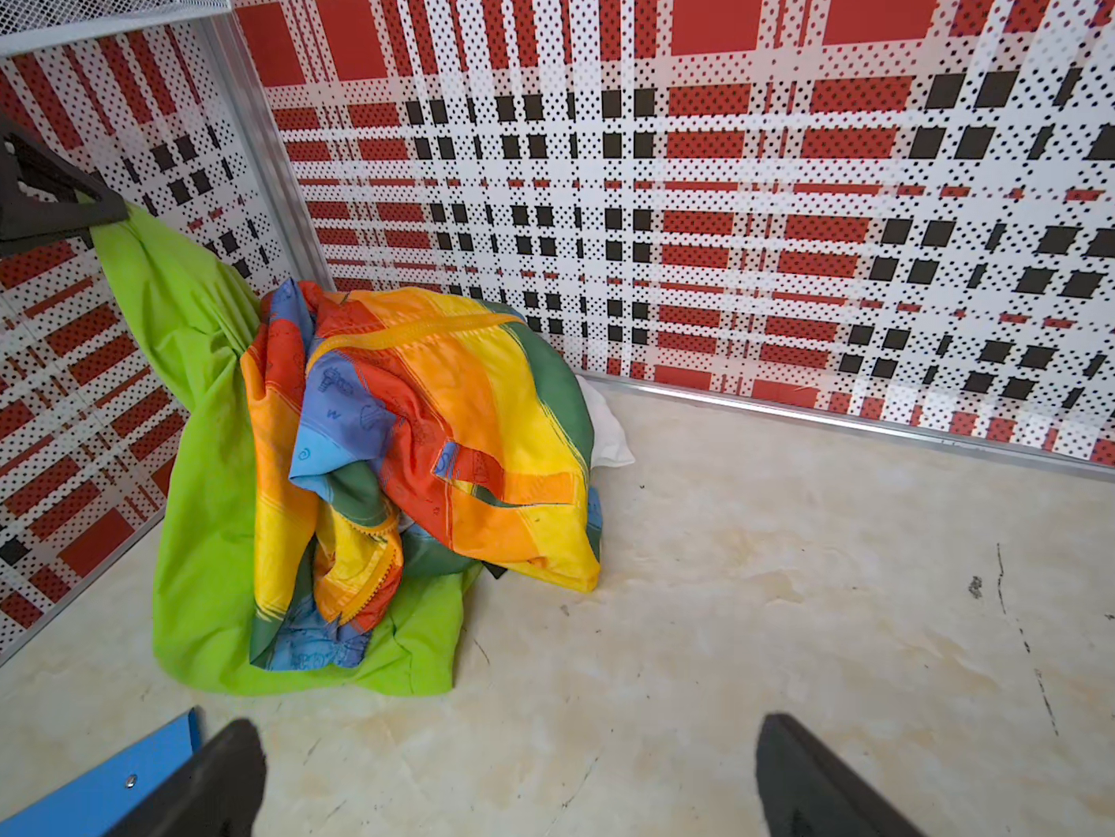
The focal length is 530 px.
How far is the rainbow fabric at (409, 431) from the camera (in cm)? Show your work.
Actual span ≈ 29.5 cm
Endpoints: (175, 467), (584, 405)
Span in pixels = sqrt((584 - 175)^2 + (467 - 405)^2) = 414 px
Depth = focal length * actual span / span in pixels = 530 * 29.5 / 414 = 37.8 cm
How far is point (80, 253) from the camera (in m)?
0.527
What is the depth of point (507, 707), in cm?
38.6
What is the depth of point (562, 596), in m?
0.443
